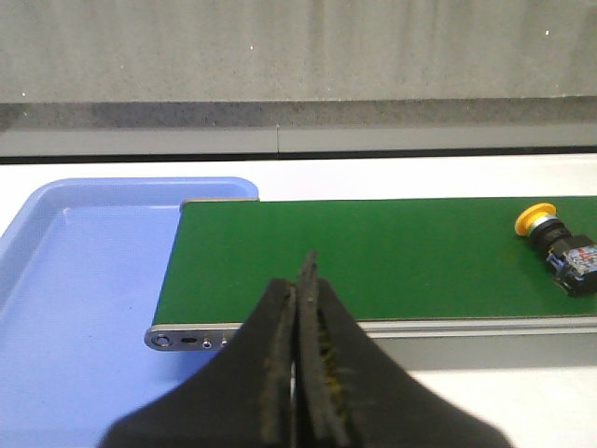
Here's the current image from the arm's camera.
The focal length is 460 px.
Measured from the camera, the spot at pixel (473, 363) is 39.8 centimeters away.
Along the optical axis, the spot at pixel (184, 133) lies beyond the spot at pixel (338, 409) by 55.1 centimeters.
Of the two, the spot at pixel (418, 250) and the spot at pixel (256, 357), the farther is the spot at pixel (418, 250).
